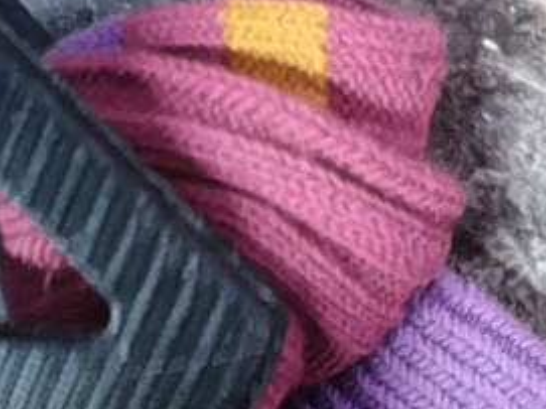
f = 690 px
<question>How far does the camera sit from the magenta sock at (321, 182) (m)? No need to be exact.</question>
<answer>Approximately 0.07 m.</answer>
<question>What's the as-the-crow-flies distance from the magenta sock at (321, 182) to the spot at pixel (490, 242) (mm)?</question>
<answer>Approximately 28 mm.</answer>
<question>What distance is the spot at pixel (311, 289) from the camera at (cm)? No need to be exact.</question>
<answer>Approximately 7 cm.</answer>
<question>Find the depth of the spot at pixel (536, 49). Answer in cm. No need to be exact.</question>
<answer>Approximately 8 cm.</answer>
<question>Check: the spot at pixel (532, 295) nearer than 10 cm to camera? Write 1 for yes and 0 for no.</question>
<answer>1</answer>
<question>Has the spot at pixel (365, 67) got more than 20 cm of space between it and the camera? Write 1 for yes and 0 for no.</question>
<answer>0</answer>
